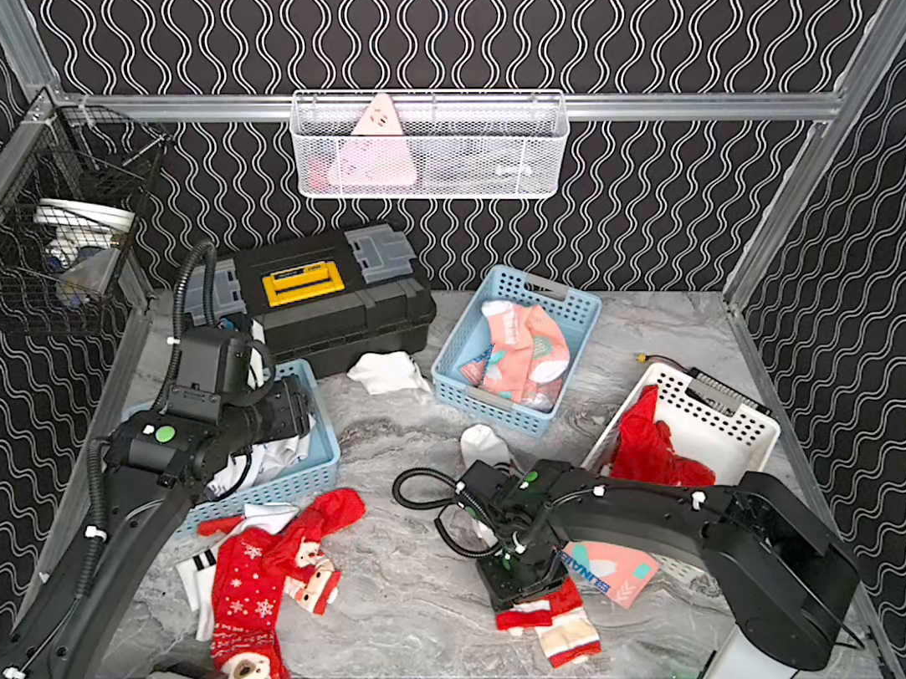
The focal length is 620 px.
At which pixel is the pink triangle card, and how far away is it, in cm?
(376, 154), 88.2 cm
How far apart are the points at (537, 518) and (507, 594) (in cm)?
18.9
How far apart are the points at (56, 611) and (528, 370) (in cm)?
76.9
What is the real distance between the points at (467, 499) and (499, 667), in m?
0.246
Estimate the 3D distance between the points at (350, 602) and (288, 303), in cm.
45.1
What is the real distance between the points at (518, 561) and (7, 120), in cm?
90.5
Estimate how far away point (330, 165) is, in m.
0.900
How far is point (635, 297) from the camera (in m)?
1.233
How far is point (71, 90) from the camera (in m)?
0.945
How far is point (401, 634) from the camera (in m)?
0.836
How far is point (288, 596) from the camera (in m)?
0.858
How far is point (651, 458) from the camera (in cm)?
91.3
